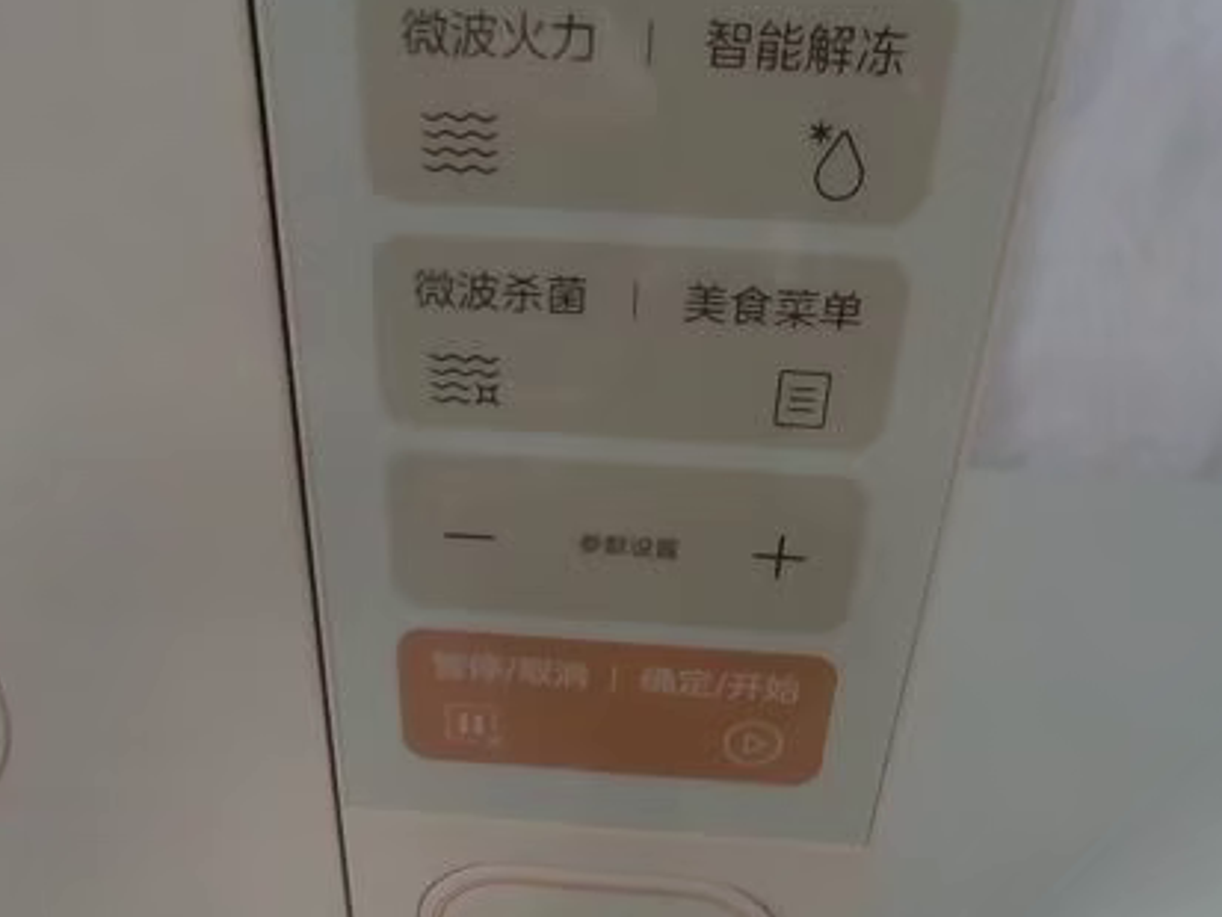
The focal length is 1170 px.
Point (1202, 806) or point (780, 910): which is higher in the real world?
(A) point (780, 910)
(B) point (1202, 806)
A

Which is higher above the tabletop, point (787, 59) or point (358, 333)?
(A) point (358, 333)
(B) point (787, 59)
B

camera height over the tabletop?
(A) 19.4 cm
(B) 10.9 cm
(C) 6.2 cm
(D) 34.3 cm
A

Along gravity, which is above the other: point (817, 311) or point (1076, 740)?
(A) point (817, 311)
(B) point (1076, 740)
A

